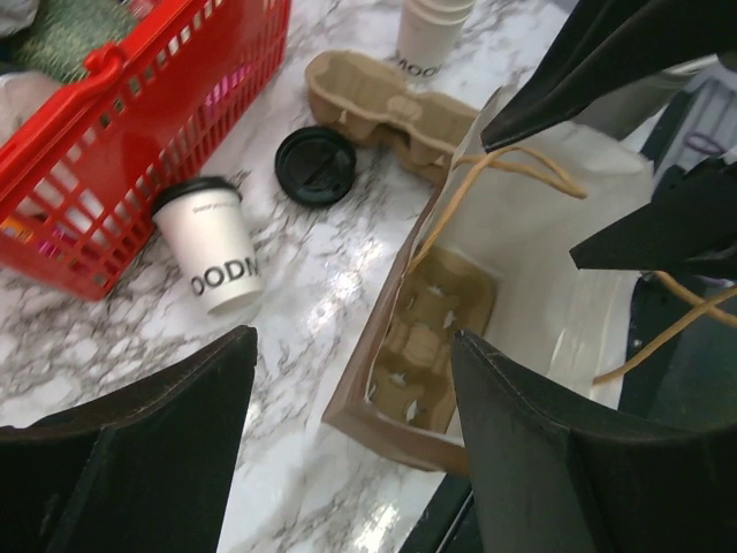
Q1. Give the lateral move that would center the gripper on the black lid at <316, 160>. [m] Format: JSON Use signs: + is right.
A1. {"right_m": -0.058}

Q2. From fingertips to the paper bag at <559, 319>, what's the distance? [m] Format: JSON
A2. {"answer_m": 0.200}

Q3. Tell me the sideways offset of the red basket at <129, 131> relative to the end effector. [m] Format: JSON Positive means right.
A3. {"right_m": -0.177}

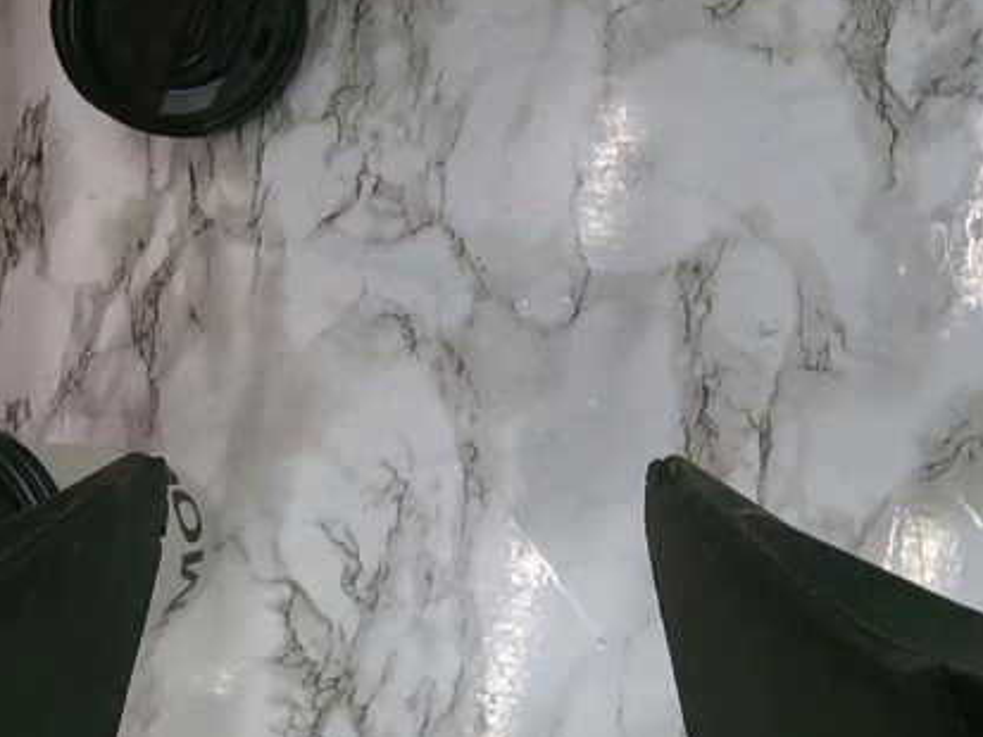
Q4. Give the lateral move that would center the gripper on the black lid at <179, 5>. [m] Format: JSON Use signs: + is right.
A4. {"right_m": -0.089}

